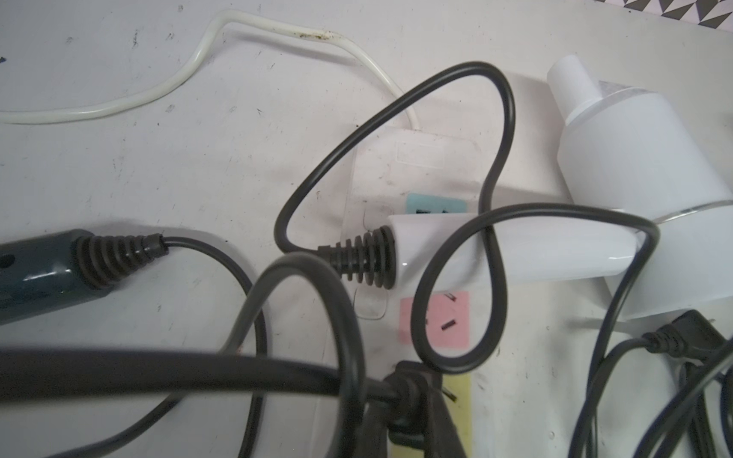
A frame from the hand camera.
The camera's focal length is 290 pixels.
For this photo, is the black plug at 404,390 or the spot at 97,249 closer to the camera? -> The black plug at 404,390.
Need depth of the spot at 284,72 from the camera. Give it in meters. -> 0.229 meters.
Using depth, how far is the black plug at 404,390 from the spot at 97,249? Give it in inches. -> 6.0 inches.
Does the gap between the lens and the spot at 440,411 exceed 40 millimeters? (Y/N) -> Y.
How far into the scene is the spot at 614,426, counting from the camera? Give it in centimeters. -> 13.8 centimeters.
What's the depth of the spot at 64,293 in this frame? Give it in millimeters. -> 138 millimeters.
